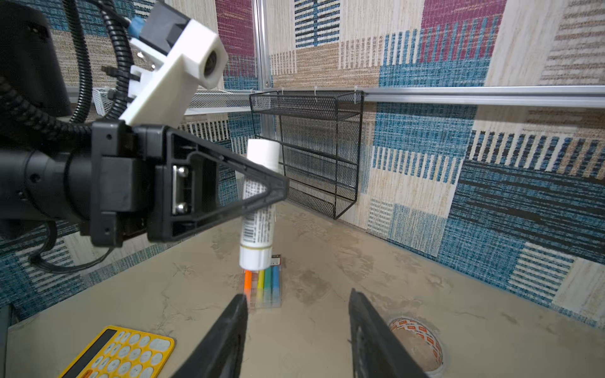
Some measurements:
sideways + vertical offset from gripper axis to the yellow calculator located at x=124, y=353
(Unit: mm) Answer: Go 283 millimetres left and 298 millimetres down.
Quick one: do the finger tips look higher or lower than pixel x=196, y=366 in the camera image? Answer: In the camera image, the finger tips appear higher than pixel x=196, y=366.
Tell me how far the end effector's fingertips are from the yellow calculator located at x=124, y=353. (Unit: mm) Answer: That's about 433 millimetres.
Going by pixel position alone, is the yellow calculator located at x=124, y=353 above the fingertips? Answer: No.
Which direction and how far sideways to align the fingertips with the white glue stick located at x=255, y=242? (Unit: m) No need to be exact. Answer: Estimate: 0.03 metres left.
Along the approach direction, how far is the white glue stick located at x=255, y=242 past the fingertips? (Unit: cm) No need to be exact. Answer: 6 centimetres forward.
